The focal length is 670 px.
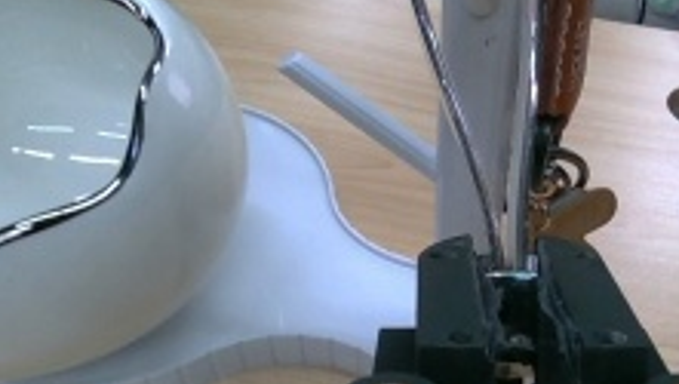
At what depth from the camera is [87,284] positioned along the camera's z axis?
7.02 inches

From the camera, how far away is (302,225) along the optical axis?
0.890 ft

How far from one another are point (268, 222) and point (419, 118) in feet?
0.37

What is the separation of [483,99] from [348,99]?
0.04 metres

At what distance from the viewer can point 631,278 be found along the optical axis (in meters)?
0.25

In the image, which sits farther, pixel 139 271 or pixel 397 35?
pixel 397 35

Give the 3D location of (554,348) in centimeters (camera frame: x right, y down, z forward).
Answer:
(2.7, 2.0, 8.0)

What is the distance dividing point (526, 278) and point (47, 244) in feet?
0.39

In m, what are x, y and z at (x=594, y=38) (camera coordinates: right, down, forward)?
(0.156, -0.094, 0.399)

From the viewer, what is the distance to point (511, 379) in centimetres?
9.1

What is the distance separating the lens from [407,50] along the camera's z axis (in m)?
0.40

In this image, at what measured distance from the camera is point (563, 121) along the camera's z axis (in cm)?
15.8

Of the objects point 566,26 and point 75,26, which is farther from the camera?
point 75,26

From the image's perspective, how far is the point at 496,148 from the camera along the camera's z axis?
0.486 feet

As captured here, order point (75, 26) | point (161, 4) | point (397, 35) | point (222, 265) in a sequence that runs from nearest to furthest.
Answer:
point (161, 4), point (75, 26), point (222, 265), point (397, 35)

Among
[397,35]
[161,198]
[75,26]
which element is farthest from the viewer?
[397,35]

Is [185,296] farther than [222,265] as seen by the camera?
No

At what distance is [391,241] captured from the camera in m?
0.28

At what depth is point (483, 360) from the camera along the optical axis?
0.245 feet

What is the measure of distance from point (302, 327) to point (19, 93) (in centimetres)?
13.0

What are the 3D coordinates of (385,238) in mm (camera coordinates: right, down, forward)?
(20, 19, 281)

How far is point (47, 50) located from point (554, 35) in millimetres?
185

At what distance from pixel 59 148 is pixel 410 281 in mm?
133
